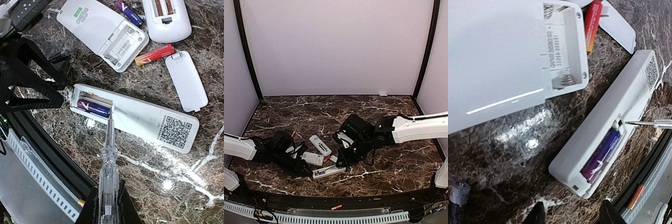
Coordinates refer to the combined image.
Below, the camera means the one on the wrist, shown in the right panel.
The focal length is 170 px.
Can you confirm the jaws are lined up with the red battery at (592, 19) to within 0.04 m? No.
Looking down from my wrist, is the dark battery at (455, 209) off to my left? Yes.
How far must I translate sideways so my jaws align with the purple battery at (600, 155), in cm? 1.9 right
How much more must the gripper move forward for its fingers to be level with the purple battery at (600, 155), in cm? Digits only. 3.0
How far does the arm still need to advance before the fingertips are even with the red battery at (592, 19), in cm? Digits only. 5.5
